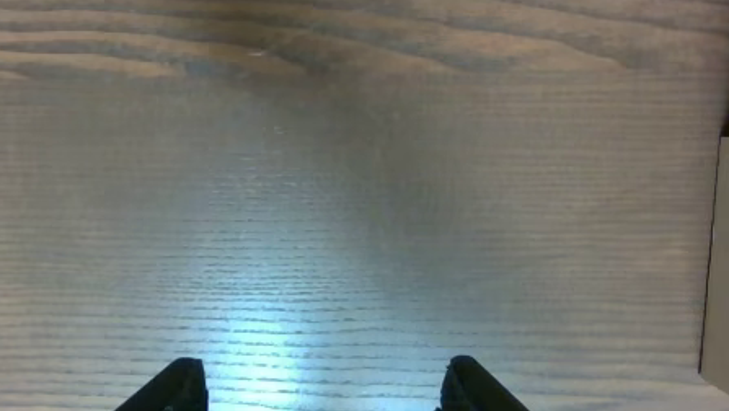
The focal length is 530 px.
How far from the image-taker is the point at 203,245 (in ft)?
0.866

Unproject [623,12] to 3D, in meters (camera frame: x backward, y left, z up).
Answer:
(-0.279, -0.131, 0.098)

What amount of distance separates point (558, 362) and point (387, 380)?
0.095 meters

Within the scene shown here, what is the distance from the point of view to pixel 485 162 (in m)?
0.279

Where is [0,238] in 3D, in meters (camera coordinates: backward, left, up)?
(-0.249, 0.182, -0.017)

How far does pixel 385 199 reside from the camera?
27.4 cm

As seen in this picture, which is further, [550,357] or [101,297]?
[550,357]

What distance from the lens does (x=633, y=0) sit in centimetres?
27.9

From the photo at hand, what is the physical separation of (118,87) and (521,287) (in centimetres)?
23.1

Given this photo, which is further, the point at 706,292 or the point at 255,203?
the point at 706,292

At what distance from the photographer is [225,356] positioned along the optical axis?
27.3cm

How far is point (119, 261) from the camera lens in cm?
25.9

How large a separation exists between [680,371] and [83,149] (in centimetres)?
34.2

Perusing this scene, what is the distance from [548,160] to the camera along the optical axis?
0.284m

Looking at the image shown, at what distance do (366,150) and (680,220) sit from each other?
0.175 meters

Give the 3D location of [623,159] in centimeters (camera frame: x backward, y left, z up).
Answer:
(-29.0, -13.5, 2.5)

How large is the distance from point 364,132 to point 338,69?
0.034m

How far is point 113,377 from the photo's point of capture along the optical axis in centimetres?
26.6

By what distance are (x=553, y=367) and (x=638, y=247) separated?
0.261 ft

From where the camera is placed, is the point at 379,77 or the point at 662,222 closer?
the point at 379,77

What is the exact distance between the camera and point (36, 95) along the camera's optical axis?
24.3 cm
